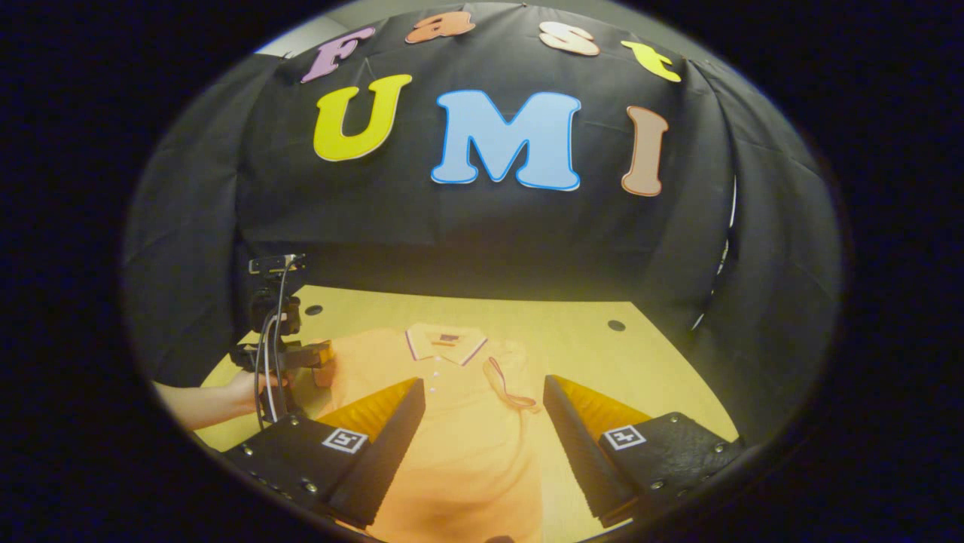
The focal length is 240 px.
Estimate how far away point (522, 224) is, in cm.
57.7
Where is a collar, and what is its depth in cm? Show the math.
Location: (463, 340)
Opposite edges: (407, 341), (481, 348)
Size in the image = sqrt((481 - 407)^2 + (348 - 341)^2) = 74 px
Actual size ≈ 15.8 cm
Distance from the camera = focal length * actual size / size in the image = 240 * 15.8 / 74 = 51.2 cm
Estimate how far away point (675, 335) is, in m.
0.646
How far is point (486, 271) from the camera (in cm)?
65.0
